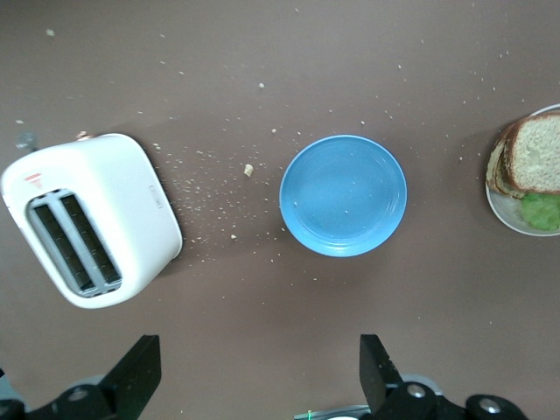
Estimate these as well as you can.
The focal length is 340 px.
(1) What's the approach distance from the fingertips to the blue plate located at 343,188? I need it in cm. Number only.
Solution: 38.9
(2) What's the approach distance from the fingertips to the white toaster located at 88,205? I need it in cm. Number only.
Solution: 25.9
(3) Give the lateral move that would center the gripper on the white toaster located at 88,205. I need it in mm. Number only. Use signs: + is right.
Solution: -231
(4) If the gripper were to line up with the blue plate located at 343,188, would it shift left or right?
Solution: right
